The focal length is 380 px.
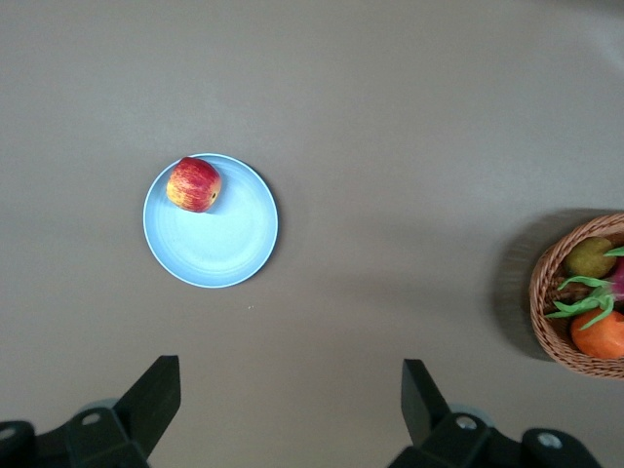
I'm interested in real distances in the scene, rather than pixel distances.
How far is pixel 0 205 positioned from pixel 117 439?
660mm

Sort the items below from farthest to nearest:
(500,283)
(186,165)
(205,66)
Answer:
(500,283) → (205,66) → (186,165)

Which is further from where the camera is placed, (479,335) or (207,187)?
(479,335)

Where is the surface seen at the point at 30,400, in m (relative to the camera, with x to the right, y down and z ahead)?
(-0.479, 0.273, 0.632)

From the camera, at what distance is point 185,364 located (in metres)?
0.62

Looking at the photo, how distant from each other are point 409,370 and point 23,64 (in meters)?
0.69

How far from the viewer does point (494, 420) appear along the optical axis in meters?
0.63

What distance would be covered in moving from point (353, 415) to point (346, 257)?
0.890 ft

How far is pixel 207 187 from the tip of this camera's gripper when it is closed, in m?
0.40

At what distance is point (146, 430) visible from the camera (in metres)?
0.12

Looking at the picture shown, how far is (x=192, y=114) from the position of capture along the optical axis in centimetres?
55.9

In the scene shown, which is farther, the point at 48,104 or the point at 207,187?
the point at 48,104

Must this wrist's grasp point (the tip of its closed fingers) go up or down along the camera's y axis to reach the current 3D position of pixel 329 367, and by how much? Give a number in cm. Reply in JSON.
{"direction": "down", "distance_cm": 14.9}

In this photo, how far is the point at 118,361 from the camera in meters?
0.62

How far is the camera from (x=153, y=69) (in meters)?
0.55

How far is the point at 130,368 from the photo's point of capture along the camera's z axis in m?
0.62

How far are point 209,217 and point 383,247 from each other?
10.70 inches

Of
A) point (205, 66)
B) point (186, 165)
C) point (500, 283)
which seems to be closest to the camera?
point (186, 165)

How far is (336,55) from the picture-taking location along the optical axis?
1.786 feet

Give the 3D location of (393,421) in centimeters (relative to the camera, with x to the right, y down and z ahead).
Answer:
(13.2, 30.9, 63.2)

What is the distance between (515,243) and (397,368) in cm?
27.3

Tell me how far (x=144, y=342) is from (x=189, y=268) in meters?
0.15

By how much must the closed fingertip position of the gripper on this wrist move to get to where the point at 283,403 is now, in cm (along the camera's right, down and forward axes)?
(-4.3, 21.4, 46.5)

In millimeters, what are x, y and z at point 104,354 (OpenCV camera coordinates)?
(-347, 192, 618)

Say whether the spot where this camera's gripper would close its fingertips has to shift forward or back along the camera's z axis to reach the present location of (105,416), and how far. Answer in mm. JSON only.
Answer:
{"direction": "back", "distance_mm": 56}

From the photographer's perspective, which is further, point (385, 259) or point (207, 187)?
point (385, 259)

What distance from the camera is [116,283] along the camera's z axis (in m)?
0.60
